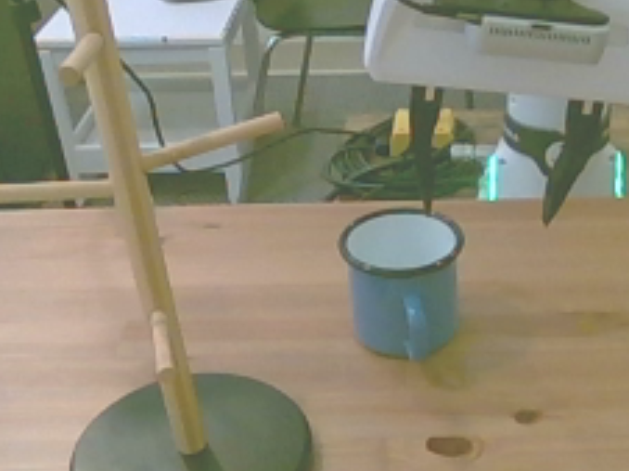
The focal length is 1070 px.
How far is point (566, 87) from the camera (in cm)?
71.5
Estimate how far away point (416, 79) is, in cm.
70.9
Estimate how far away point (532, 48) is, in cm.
70.1
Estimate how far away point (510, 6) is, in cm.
67.4
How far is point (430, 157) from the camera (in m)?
0.74
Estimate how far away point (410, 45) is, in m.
0.70
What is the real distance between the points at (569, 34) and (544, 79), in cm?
3.3
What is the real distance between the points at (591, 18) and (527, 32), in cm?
4.2
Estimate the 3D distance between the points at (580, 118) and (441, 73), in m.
0.10
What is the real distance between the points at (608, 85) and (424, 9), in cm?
13.3
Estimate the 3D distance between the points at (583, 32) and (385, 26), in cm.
12.9
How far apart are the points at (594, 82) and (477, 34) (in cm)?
8.6
